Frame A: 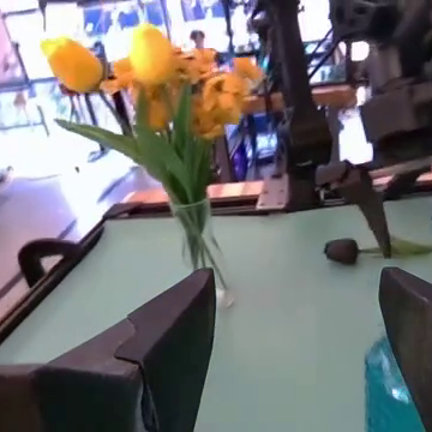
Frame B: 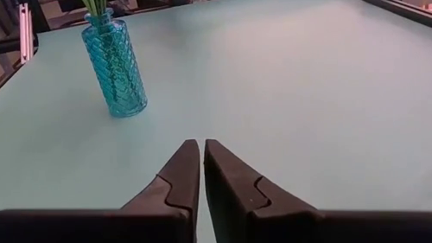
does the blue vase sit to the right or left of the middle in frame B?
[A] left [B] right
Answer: [A]
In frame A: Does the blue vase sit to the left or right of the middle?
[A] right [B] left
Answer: [A]
